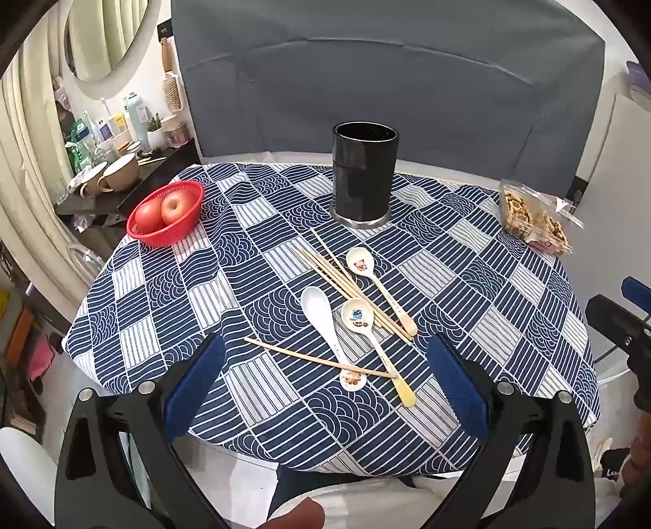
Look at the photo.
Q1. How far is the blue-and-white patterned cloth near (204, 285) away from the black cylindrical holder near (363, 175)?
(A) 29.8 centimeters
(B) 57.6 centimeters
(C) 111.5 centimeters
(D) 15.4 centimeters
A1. A

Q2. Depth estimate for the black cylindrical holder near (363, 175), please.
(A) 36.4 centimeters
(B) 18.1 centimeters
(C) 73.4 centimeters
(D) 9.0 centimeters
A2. A

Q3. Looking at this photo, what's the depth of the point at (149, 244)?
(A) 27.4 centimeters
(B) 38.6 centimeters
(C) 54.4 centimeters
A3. B

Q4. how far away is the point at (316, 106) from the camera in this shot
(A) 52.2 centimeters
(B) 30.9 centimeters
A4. A

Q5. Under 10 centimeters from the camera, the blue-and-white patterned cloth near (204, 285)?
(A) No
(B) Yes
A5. A

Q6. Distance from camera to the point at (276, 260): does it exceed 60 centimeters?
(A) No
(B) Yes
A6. A

